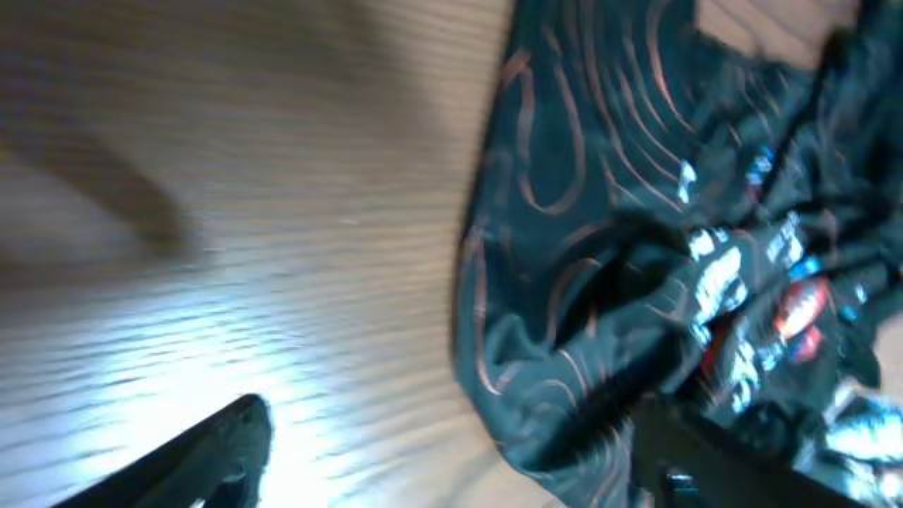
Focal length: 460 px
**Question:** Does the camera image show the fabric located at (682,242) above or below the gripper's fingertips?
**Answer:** In the camera image, the fabric located at (682,242) is above the gripper's fingertips.

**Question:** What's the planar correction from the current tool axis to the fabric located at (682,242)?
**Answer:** The sideways and vertical offset from the gripper's axis to the fabric located at (682,242) is 11.9 centimetres right and 2.7 centimetres down.

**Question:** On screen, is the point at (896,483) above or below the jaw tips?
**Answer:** In the camera image, the point at (896,483) is below the jaw tips.

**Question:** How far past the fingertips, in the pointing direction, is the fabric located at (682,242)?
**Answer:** The remaining forward travel before the fingers are even with the fabric located at (682,242) is 14.7 centimetres.

